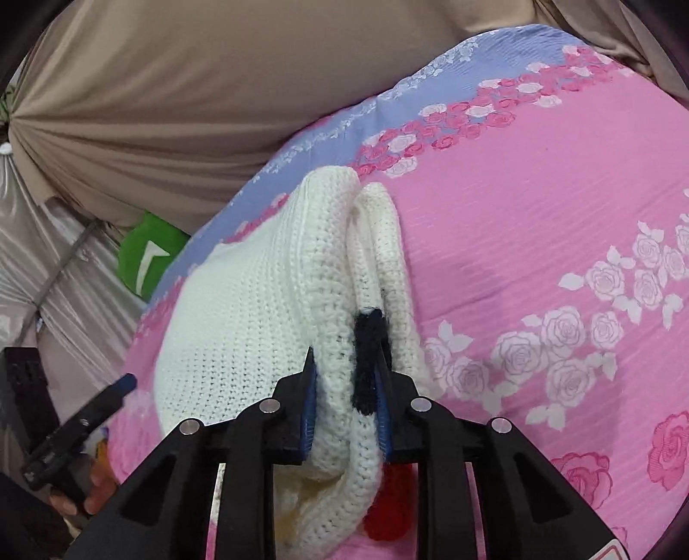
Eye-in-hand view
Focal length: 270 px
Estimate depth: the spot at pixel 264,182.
Maybe 50.0 cm.
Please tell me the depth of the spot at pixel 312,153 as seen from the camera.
43.6 cm.
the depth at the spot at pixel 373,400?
The camera is 10.1 cm from the spot at pixel 373,400.
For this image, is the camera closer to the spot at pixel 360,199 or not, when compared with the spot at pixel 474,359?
no
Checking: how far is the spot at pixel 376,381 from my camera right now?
About 10.0 cm from the camera.
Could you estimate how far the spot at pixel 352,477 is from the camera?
9.0 cm, roughly.
